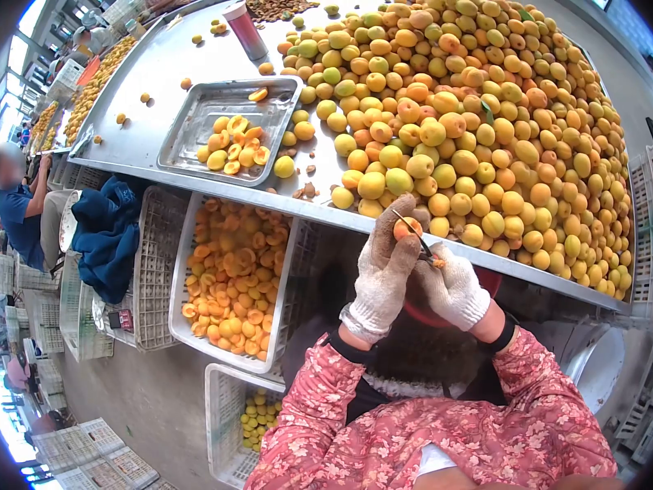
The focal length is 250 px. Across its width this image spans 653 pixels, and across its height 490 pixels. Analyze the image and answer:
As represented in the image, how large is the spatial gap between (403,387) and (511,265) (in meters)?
0.439

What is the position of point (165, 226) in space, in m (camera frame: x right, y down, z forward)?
(-0.526, -0.058, 0.692)

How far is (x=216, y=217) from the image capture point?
0.714 m

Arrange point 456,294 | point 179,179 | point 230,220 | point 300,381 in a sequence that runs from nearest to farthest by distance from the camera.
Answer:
point 456,294 → point 300,381 → point 179,179 → point 230,220

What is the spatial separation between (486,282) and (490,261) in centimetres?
19.3

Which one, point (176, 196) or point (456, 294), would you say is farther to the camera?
point (176, 196)

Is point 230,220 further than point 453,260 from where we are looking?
Yes

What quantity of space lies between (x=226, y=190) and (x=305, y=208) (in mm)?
160

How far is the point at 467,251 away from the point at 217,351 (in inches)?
24.77

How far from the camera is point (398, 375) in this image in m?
0.677

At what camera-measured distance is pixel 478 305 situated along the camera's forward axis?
0.264 metres

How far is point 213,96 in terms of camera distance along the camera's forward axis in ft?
1.715

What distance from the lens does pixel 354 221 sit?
0.381 m

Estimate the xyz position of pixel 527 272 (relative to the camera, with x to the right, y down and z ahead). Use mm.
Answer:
(336, 47, 317)

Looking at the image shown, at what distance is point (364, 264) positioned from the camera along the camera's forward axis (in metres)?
0.284

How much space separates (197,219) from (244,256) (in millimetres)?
206

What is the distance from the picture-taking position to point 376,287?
267 millimetres

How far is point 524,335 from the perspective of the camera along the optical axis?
252mm

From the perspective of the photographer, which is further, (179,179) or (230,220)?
(230,220)

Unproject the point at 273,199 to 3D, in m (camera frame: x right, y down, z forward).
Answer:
(-0.089, -0.076, 0.413)

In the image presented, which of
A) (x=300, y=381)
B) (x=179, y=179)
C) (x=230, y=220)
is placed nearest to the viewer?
(x=300, y=381)

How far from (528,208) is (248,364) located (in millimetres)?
683

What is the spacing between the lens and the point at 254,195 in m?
0.419
